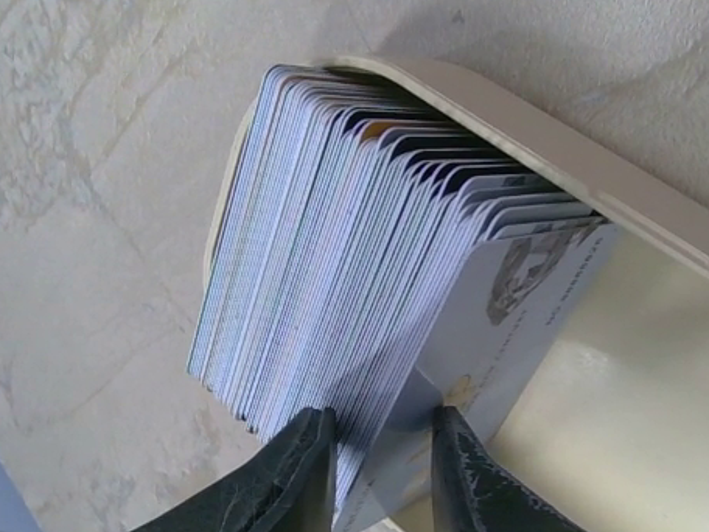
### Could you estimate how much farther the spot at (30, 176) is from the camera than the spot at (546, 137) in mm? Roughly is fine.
roughly 169 mm

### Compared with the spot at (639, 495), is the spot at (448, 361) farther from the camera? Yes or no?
no

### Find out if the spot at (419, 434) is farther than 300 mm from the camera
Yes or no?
no

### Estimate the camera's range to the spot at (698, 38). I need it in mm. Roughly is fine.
roughly 138 mm

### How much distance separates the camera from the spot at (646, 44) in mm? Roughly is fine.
roughly 145 mm

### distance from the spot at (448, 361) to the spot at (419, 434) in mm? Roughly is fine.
roughly 22 mm

